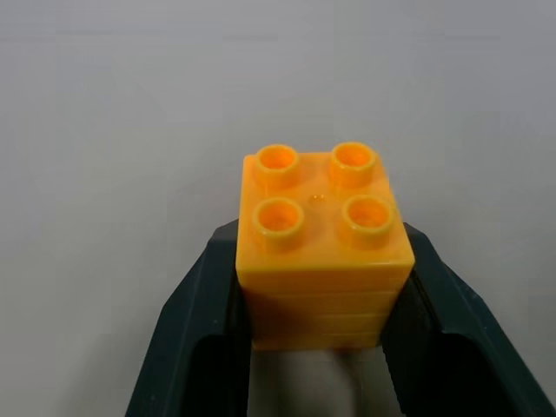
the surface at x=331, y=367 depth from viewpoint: 0.080 metres.
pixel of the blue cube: Not visible.
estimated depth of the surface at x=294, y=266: 0.061 metres.
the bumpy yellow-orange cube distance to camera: 0.063 metres.
